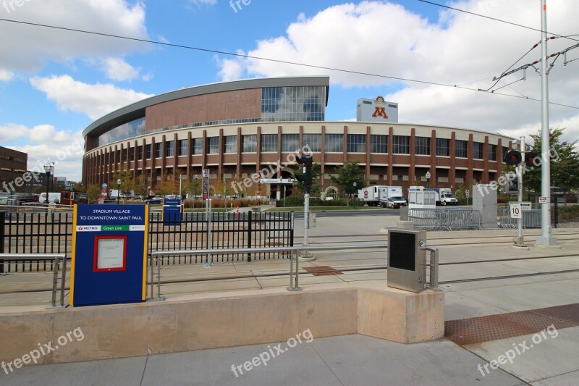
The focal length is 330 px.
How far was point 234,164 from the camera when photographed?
64.8 metres

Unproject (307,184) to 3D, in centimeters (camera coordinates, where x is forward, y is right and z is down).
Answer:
(1095, 61, -29)

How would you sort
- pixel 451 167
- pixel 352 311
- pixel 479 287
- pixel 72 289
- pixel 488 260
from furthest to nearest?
pixel 451 167 → pixel 488 260 → pixel 479 287 → pixel 352 311 → pixel 72 289

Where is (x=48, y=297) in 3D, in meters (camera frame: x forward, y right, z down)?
(5.65, -4.09, 1.77)

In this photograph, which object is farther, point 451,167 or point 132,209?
point 451,167

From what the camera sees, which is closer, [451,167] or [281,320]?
[281,320]

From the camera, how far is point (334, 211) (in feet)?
128

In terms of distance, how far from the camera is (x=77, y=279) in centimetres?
390

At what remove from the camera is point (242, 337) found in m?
4.32

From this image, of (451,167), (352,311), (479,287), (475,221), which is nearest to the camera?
(352,311)

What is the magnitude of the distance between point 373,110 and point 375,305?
67409 millimetres

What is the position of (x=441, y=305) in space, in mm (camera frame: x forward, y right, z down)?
(4582, 2090, 1556)

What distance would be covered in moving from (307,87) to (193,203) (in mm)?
36040

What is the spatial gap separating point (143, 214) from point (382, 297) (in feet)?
11.0

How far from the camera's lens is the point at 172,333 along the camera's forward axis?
4.11 metres

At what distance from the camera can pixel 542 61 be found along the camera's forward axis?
514 inches

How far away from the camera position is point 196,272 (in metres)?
7.74

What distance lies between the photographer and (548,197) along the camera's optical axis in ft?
43.0

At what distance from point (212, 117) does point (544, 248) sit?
67374 millimetres

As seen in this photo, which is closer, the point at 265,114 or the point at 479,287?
the point at 479,287

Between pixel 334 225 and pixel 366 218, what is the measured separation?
7.67 meters

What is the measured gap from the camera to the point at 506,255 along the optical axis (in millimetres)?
11211

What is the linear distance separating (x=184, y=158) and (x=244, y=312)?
2728 inches
